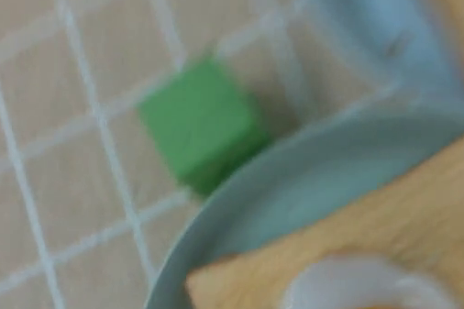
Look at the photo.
Operator: how far away is the green block at (198, 114) from the camera in this shot
I need it in cm.
Robot: 29.8
Operator: In this image, is the green block at (198, 114) narrower than 2 cm? Yes or no?
Robot: no
